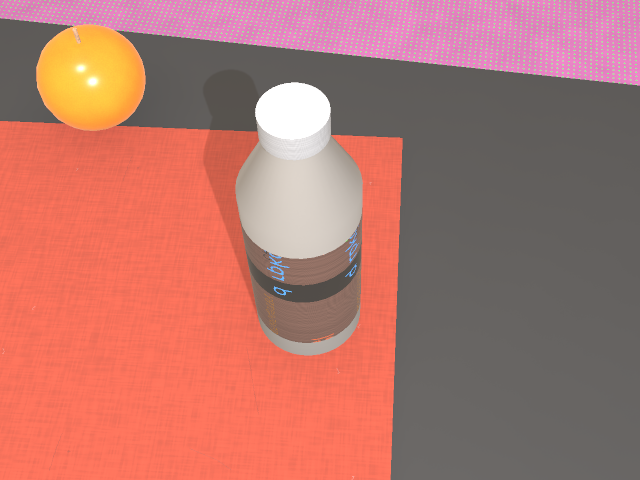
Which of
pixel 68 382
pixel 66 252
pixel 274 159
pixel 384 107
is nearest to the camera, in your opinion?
pixel 274 159

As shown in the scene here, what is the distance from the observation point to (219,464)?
436 mm

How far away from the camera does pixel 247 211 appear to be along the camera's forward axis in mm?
378

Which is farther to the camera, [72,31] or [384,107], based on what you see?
[384,107]

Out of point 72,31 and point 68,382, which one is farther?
point 72,31

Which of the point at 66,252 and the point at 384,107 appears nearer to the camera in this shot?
the point at 66,252

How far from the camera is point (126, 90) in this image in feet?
1.73

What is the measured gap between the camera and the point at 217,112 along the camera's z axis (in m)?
0.57

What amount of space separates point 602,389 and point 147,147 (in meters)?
0.31

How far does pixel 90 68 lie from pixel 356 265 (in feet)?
0.69

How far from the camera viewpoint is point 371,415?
17.62 inches

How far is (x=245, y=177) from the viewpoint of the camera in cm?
37.7

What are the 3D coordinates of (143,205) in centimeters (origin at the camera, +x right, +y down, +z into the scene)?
(-10.6, -2.1, 52.5)

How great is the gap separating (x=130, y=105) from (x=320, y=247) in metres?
0.21

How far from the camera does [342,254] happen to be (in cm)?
39.6

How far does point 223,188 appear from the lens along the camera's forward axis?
0.53 metres

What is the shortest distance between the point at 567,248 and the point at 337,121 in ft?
0.54

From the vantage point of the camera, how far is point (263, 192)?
0.37m

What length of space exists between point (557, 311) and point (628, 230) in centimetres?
7.2

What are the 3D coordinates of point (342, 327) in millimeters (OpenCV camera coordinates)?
(12, 46, 455)

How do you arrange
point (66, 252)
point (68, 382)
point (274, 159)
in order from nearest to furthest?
1. point (274, 159)
2. point (68, 382)
3. point (66, 252)

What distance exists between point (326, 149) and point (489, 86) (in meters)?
0.25

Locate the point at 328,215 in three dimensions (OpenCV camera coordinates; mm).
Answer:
(4, -10, 370)
